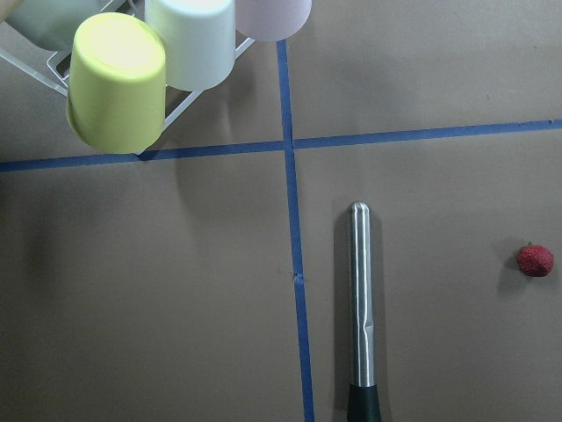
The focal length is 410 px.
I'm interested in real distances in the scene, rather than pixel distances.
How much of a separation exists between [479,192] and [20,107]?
47.4 centimetres

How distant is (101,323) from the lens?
407 mm

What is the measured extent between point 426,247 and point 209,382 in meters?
0.253

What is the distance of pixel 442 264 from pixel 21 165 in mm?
436

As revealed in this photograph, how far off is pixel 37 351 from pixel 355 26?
458mm

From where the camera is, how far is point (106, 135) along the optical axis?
30.2 cm

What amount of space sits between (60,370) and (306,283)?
0.260 m

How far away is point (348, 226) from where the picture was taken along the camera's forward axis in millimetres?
404

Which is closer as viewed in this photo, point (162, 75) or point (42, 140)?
point (162, 75)

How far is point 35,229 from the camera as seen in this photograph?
413 mm

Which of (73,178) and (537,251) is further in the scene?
(73,178)

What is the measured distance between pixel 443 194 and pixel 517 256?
3.65 inches

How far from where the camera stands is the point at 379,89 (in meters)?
0.414

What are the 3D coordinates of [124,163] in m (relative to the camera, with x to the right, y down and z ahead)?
(-0.160, -0.051, 0.415)

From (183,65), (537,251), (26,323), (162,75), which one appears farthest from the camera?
(26,323)

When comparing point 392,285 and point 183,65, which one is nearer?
point 183,65

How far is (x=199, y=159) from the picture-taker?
414 mm

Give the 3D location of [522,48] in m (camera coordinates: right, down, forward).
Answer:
(0.246, -0.167, 0.414)

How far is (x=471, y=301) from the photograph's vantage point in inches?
15.82

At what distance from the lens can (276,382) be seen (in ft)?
1.317

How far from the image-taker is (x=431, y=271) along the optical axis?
0.404 metres

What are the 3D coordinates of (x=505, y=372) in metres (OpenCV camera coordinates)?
(0.219, 0.155, 0.398)

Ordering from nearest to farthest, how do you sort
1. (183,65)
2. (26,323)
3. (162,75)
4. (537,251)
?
1. (162,75)
2. (183,65)
3. (537,251)
4. (26,323)
